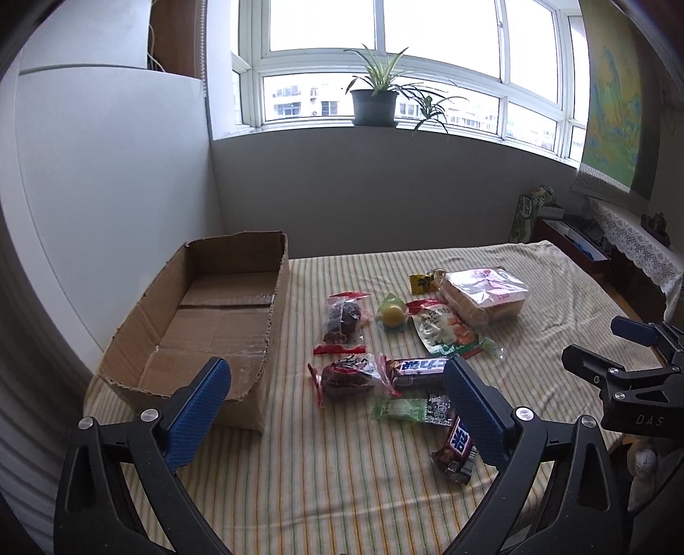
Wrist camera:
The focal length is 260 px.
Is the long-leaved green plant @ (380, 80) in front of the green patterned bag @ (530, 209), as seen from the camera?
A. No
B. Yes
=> B.
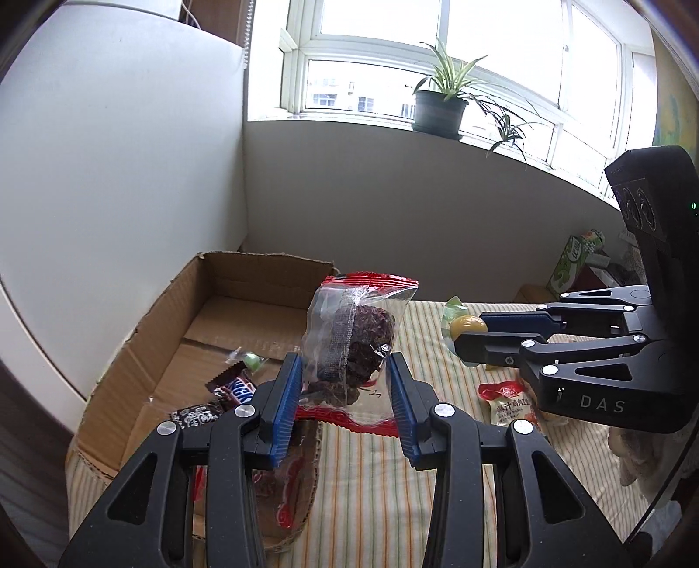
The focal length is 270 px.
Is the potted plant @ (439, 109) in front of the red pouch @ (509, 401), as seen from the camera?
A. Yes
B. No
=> B.
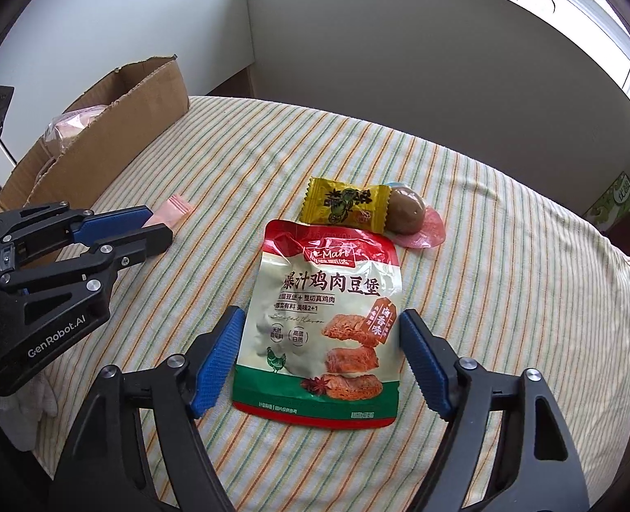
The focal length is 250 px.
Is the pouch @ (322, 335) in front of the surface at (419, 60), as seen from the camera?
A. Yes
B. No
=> A.
